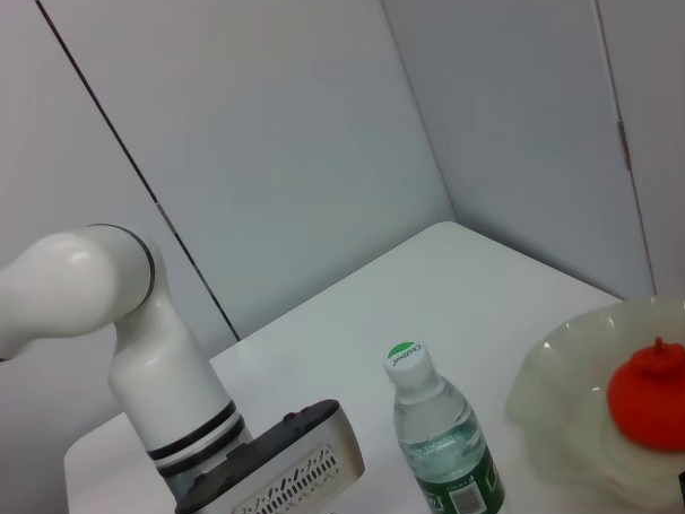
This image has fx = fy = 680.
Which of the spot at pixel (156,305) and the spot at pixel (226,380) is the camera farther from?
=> the spot at pixel (226,380)
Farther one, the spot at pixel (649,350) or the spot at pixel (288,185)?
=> the spot at pixel (288,185)
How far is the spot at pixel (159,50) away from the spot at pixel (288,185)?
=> approx. 22.6 centimetres
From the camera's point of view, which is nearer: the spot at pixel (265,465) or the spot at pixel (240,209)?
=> the spot at pixel (265,465)
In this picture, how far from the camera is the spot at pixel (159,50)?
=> approx. 78.5 centimetres
